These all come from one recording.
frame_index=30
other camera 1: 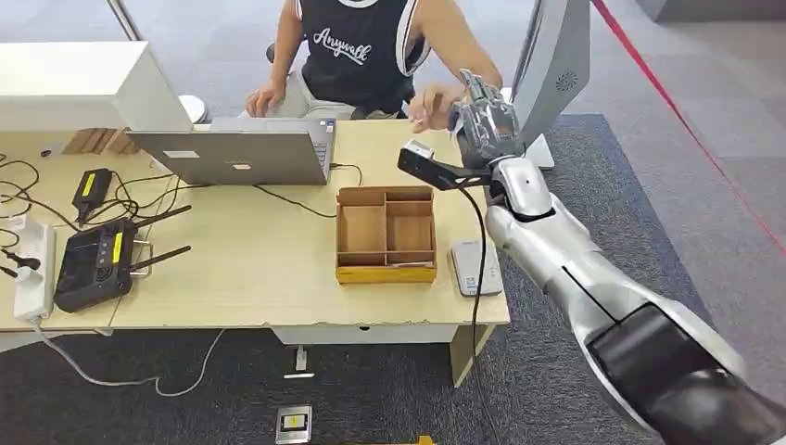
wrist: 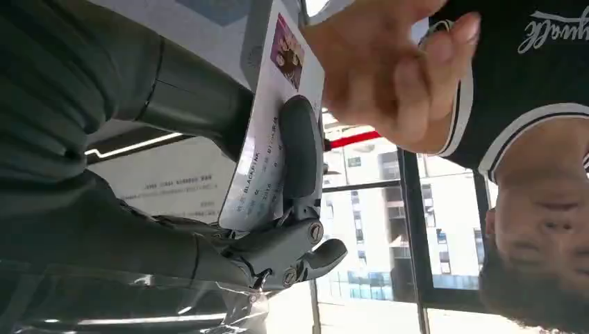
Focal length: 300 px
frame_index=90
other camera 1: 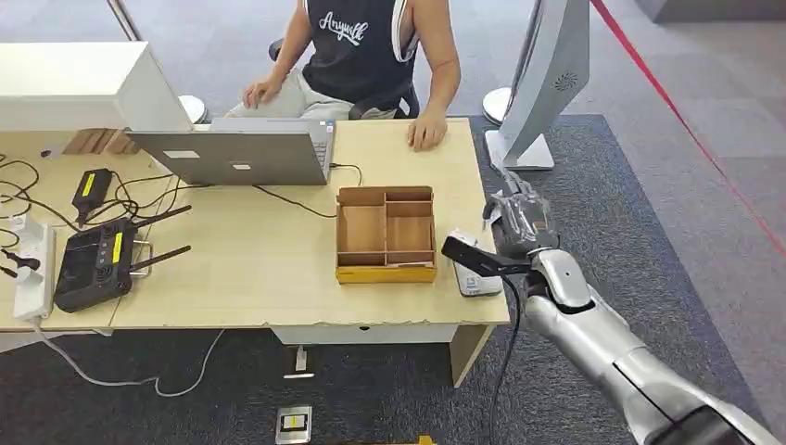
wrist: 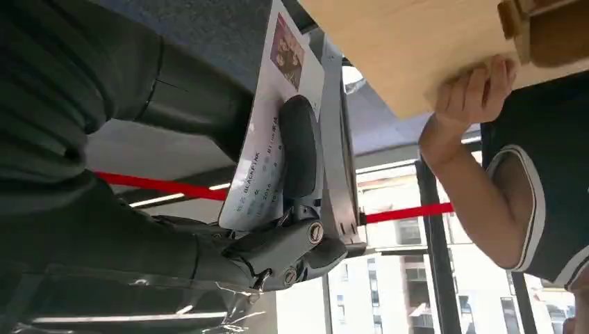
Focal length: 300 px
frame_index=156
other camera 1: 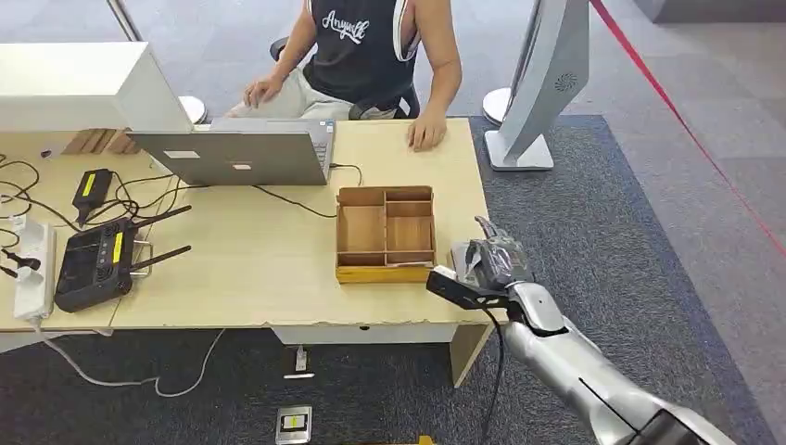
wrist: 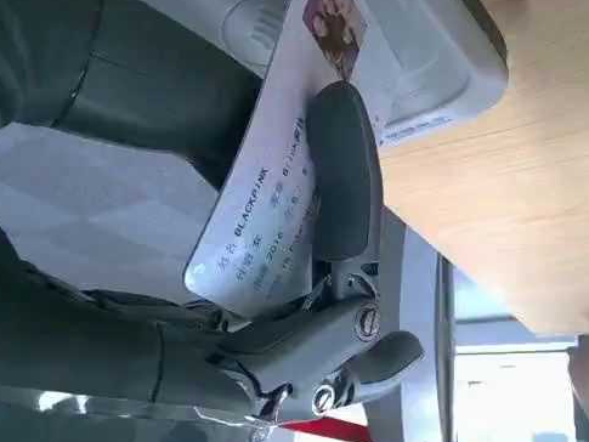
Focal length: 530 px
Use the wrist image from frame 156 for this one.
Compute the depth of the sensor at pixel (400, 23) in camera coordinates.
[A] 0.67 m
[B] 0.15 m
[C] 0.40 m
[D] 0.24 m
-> B
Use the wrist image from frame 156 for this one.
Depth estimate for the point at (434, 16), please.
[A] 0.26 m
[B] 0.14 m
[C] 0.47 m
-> B
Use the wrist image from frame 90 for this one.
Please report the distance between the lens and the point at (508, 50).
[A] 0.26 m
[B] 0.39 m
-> B
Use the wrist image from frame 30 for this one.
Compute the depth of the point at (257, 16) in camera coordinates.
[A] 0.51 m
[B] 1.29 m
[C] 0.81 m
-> B
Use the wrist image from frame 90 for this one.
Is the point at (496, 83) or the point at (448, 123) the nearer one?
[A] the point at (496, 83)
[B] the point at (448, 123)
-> A
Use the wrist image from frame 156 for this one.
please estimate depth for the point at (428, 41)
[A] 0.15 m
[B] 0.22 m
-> A
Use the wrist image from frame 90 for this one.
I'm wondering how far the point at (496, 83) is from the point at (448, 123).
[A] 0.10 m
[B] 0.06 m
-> A
